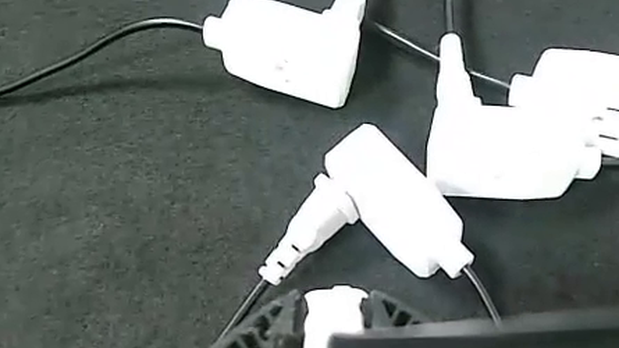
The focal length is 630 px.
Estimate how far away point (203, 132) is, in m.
0.25
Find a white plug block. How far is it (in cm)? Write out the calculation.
Location: (292, 50)
Opposite edges: (223, 10), (358, 37)
Span in the image = sqrt((358 - 223)^2 + (37 - 10)^2) = 138 px
Physical span: about 5.0 cm
Distance = focal length * physical span / span in the image = 630 * 5.0 / 138 = 22.8 cm
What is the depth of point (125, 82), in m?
0.26
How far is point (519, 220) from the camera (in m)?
0.22
